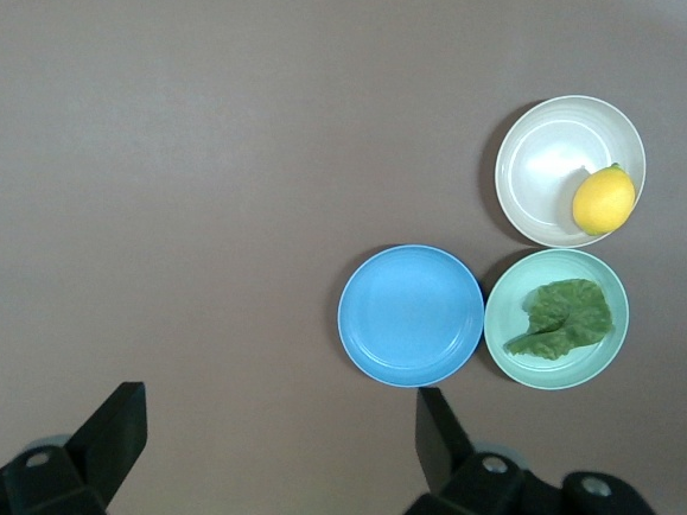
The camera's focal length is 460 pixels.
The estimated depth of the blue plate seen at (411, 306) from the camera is 63.7 centimeters.
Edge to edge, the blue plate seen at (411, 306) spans 19.7 centimeters.
